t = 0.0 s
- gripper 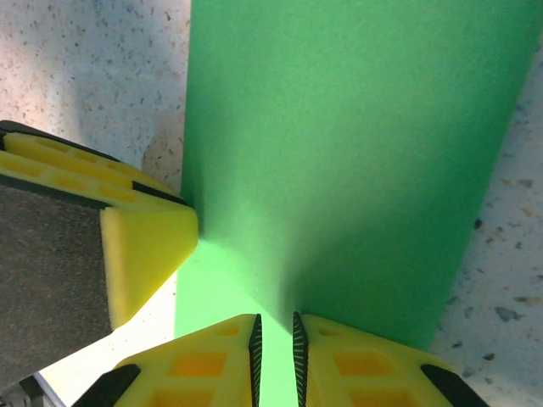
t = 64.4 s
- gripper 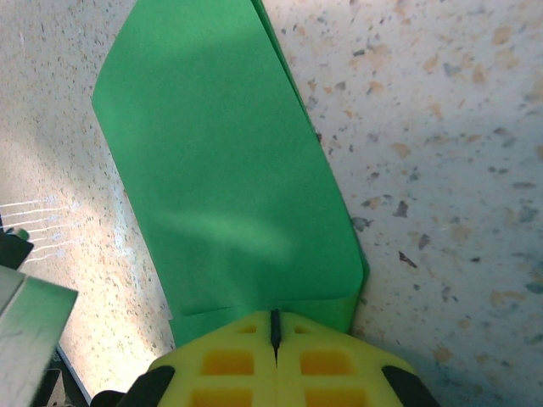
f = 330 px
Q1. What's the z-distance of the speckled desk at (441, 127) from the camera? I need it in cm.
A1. 5.7 cm

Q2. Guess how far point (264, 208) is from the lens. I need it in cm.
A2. 9.0 cm

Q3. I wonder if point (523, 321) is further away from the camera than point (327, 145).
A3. no

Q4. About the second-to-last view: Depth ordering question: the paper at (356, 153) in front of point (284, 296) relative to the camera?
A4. yes

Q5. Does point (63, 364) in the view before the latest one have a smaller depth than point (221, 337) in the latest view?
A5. no

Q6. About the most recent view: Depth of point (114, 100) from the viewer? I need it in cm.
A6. 14.3 cm

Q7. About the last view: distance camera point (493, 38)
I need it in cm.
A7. 5.0 cm

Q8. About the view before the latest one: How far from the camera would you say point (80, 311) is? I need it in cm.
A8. 8.3 cm

